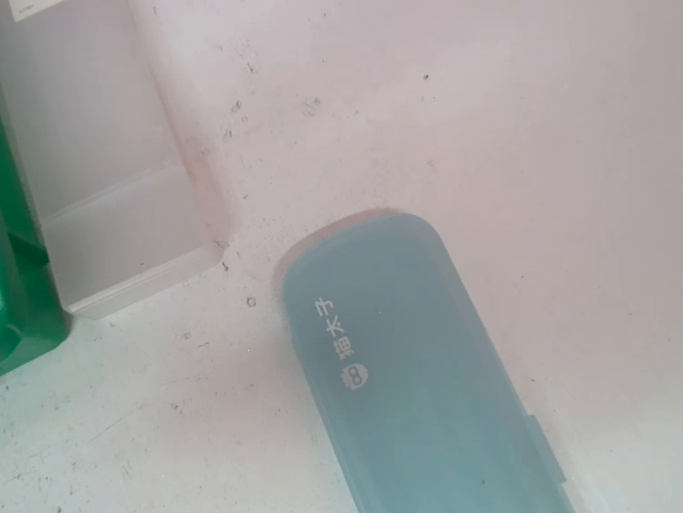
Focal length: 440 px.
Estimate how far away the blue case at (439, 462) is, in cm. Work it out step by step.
Physical span ~ 8.5 cm
Endpoints: (353, 497), (537, 424)
Apparent span = sqrt((537 - 353)**2 + (497 - 424)**2) = 198 px
Depth = focal length * physical span / apparent span = 440 * 8.5 / 198 = 18.9 cm
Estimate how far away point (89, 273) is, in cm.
19.9
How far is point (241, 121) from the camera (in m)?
0.24
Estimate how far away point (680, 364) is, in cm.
19.5
